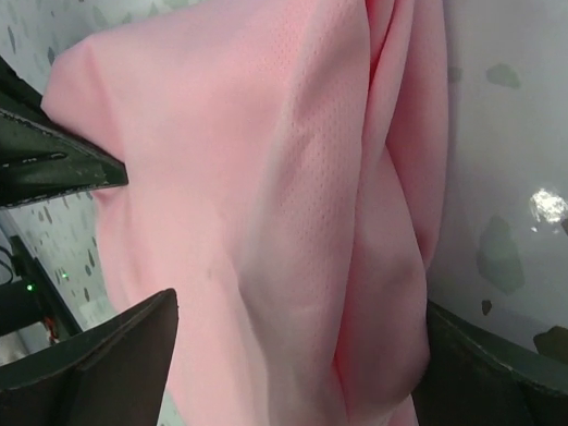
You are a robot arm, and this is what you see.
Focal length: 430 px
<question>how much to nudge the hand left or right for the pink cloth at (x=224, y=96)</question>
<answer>0.020 meters to the left</answer>
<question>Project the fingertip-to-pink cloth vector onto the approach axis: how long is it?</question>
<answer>Approximately 0.043 meters</answer>
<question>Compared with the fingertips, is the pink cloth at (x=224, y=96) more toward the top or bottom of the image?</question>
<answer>Top</answer>
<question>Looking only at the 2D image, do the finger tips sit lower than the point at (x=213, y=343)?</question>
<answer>No</answer>
